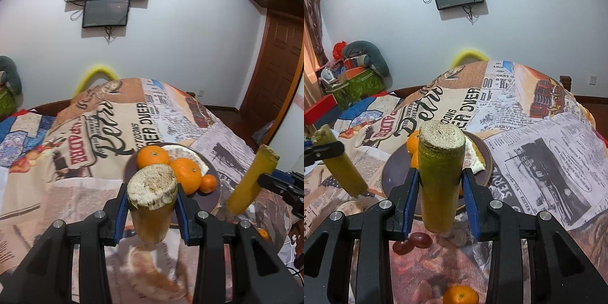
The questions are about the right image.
Q: Do you know how wide the greener cane stalk located at (441, 169) is, in inches? Tell me briefly.
A: I'd say 1.1 inches.
Q: Which one is closer up, the greener cane stalk located at (441, 169) or the newspaper-print bedspread located at (550, 159)? Tell me briefly.
A: Looks like the greener cane stalk.
Q: How long would a straight line from the newspaper-print bedspread located at (550, 159) to the greener cane stalk located at (441, 169) be, in inches? Tell me briefly.
A: Estimated: 9.4 inches.
